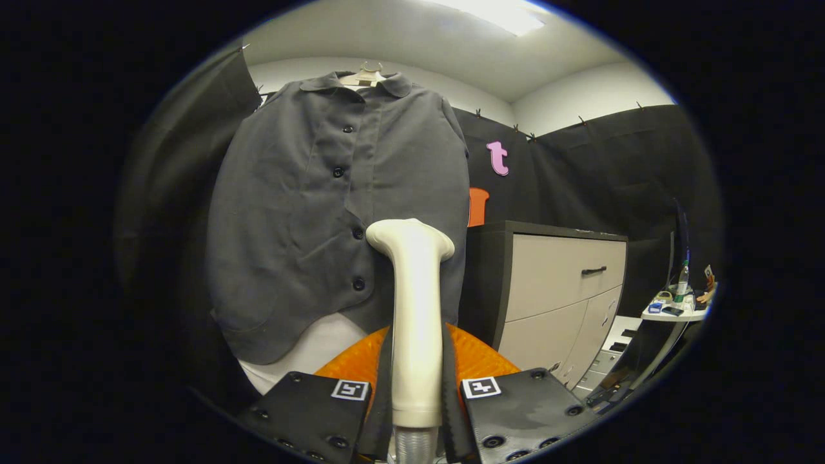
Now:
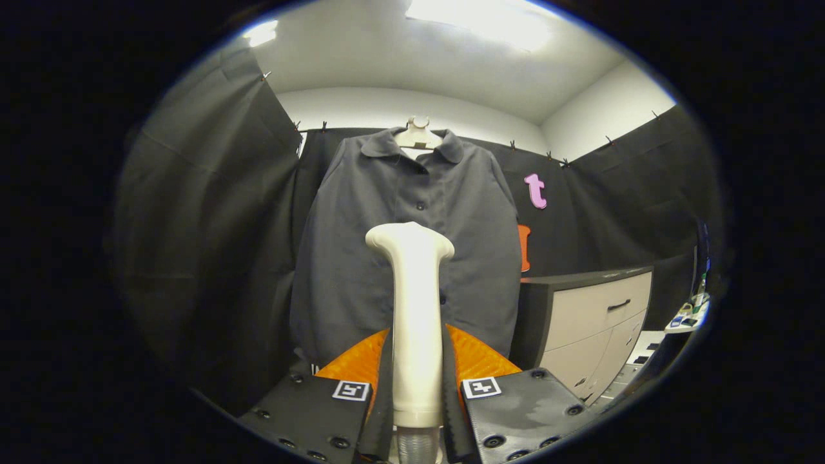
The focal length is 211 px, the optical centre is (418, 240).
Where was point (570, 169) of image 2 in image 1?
[537, 143]
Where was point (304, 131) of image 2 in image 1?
[265, 94]
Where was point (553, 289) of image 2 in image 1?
[513, 231]
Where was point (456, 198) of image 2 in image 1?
[392, 125]
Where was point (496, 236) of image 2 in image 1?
[437, 167]
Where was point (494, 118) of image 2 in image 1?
[463, 91]
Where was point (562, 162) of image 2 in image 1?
[529, 136]
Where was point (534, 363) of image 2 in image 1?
[494, 334]
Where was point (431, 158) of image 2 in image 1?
[372, 91]
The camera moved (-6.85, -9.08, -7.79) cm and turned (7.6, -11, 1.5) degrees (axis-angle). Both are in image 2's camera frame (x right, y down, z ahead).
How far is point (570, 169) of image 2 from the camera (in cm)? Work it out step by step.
Same point in image 1: (537, 143)
Lens distortion: too large to triangulate
Depth ≈ 141.3 cm
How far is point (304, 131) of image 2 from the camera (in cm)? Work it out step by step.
Same point in image 1: (265, 94)
Lens distortion: too large to triangulate
Depth ≈ 118.3 cm
